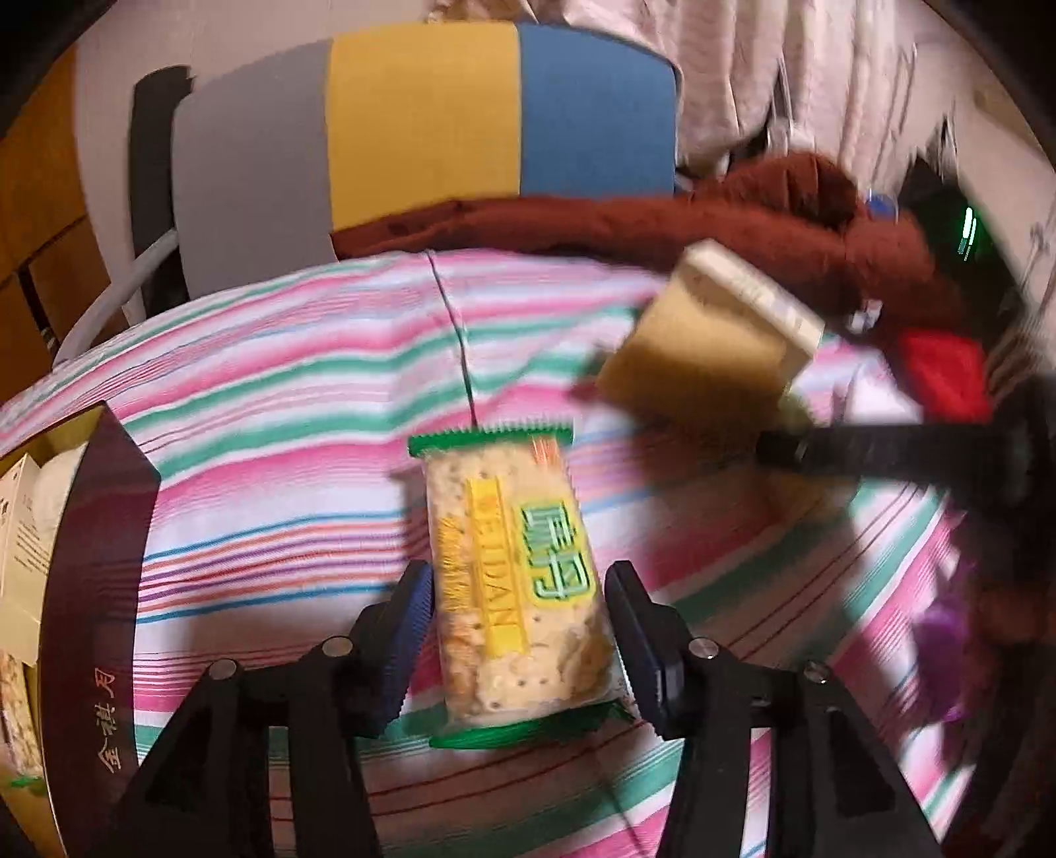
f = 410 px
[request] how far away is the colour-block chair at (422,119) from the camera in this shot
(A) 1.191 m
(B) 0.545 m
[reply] B
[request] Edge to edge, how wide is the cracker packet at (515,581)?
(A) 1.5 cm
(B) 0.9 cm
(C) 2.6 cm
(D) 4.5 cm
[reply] D
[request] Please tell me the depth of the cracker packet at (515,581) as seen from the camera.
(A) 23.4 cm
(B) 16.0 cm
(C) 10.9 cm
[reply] C
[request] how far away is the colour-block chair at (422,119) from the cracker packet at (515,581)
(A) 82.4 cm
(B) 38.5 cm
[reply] A
